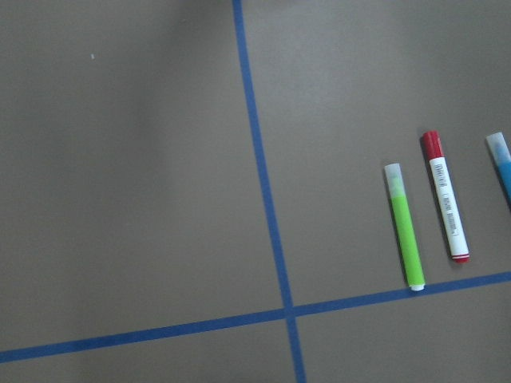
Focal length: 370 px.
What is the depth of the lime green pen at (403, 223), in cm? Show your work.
Real span: about 13.3 cm
Edges: (391, 165), (418, 290)
Apparent span = sqrt((418 - 391)^2 + (290 - 165)^2) = 128 px
Depth = focal length * real span / apparent span = 370 * 13.3 / 128 = 38.4 cm
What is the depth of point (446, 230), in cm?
39.2
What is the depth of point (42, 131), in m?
0.38
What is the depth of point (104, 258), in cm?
36.3
